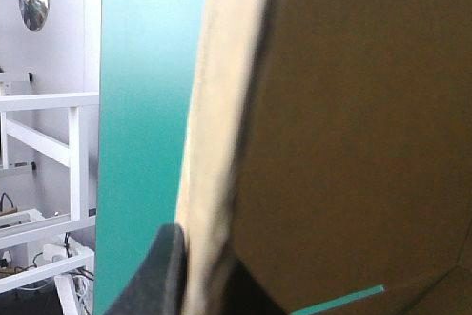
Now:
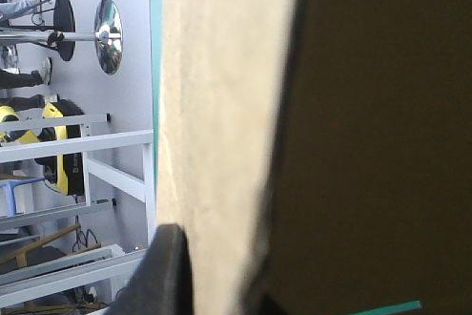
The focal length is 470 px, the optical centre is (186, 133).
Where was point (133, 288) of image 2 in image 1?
on the gripper
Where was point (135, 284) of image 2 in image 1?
on the gripper
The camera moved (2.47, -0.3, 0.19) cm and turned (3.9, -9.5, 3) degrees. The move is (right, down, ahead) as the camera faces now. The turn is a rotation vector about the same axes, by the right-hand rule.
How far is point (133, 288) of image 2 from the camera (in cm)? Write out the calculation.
Same point in image 1: it moves with the camera, so can't triangulate
Depth by eye ≈ 8.5 cm
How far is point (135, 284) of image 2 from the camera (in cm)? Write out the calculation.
Same point in image 1: it moves with the camera, so can't triangulate
Depth by eye ≈ 8.7 cm
